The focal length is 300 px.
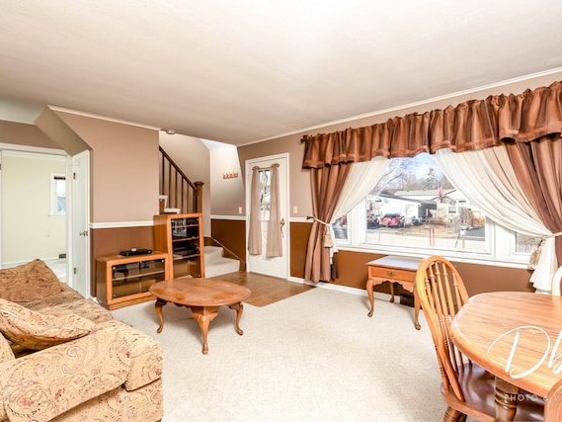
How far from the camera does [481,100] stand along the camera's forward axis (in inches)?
117

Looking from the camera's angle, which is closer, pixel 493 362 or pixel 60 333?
pixel 493 362

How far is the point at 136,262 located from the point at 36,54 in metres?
2.36

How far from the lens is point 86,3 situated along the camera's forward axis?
1.73 meters

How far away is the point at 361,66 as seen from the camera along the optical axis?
8.36 ft

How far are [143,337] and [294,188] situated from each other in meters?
3.44

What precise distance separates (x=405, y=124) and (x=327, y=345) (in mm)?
2559

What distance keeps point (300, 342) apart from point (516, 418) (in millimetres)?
1750

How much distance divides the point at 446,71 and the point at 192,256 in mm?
3879

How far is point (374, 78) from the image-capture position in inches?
110

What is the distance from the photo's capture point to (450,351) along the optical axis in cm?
131

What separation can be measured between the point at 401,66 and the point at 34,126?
4953 millimetres

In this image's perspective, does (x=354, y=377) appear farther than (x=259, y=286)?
No

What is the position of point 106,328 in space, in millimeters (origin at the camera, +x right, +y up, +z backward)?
(-858, -577, -1472)

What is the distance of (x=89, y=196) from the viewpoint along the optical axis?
384cm

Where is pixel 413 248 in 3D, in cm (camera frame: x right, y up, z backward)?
(160, -45, -364)

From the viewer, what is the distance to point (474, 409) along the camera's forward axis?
1.11m

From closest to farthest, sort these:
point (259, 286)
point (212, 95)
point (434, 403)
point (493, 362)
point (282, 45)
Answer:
point (493, 362)
point (434, 403)
point (282, 45)
point (212, 95)
point (259, 286)

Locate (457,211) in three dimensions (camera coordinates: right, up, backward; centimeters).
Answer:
(196, -1, -333)

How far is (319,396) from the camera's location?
6.12ft

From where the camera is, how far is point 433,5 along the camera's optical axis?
179 centimetres

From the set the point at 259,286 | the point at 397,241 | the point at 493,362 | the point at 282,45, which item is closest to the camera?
the point at 493,362

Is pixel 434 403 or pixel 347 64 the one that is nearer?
pixel 434 403
